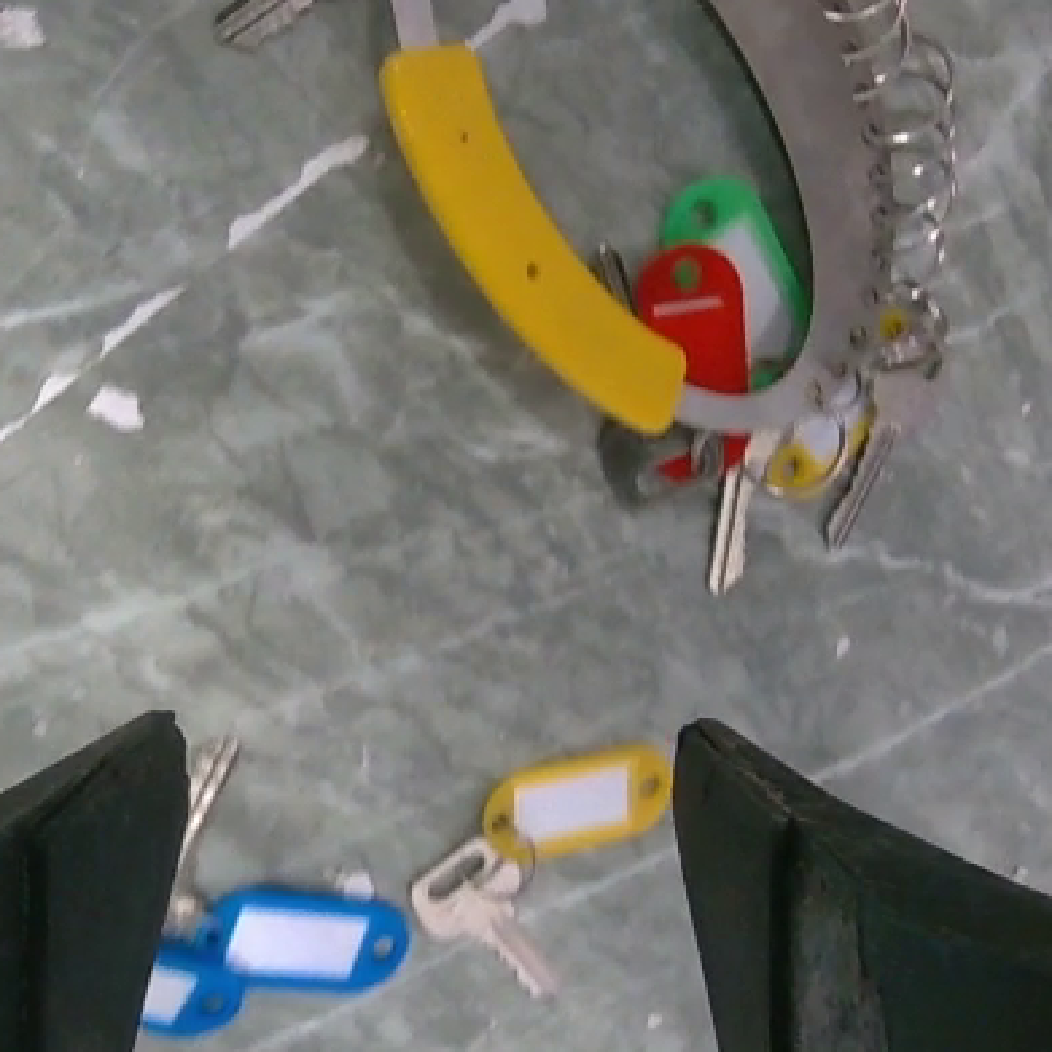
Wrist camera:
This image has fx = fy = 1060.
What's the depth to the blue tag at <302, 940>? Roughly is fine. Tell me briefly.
Close to 22 centimeters.

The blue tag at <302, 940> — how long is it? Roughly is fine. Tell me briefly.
Looks like 5 centimeters.

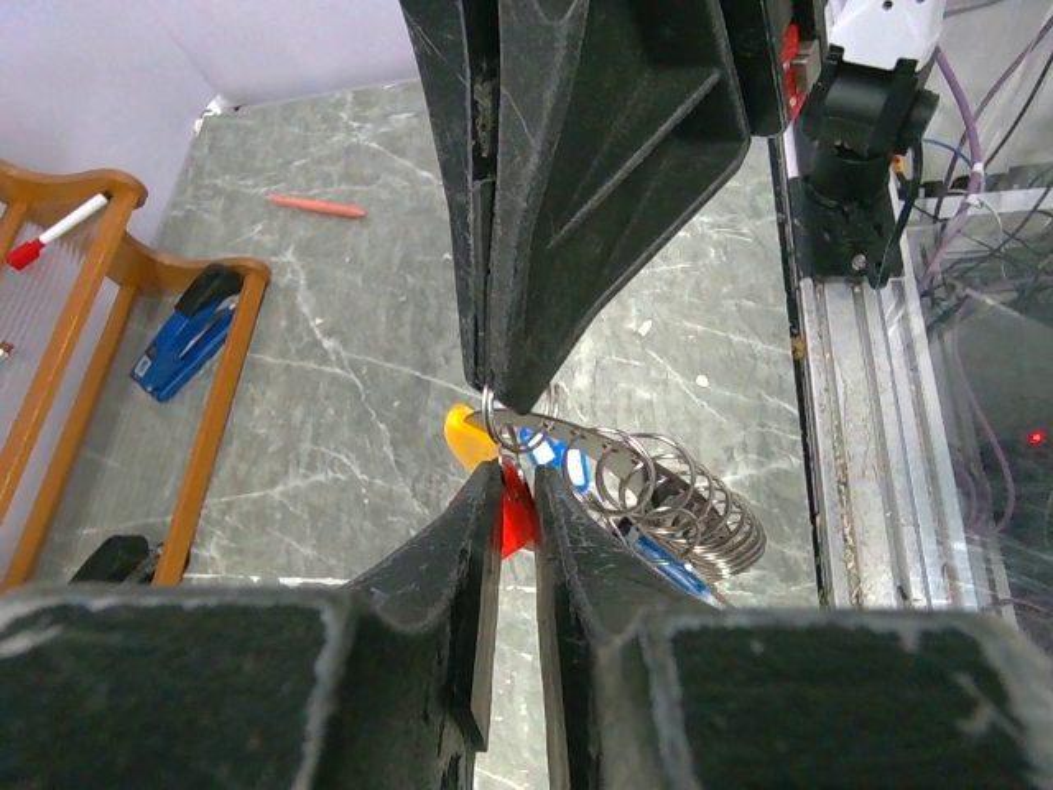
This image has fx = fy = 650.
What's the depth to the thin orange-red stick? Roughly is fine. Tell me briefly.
Close to 73 centimeters.

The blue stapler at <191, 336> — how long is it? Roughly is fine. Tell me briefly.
Looks like 15 centimeters.

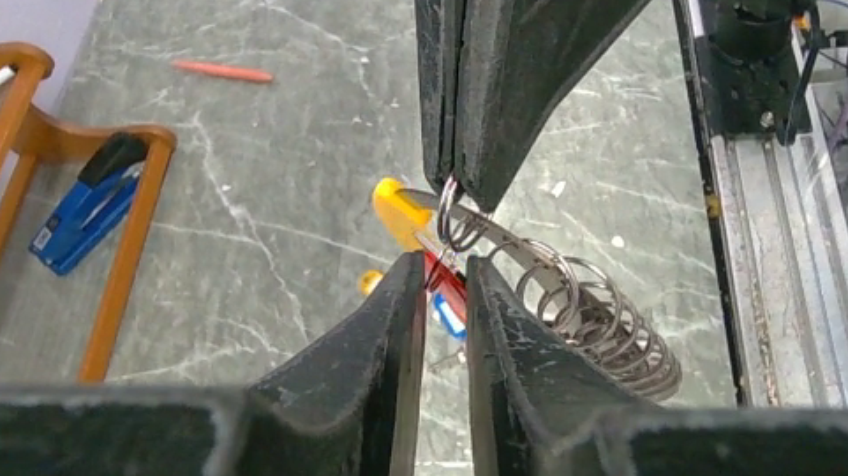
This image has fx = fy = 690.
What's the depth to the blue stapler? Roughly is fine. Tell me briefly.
Close to 68 centimeters.

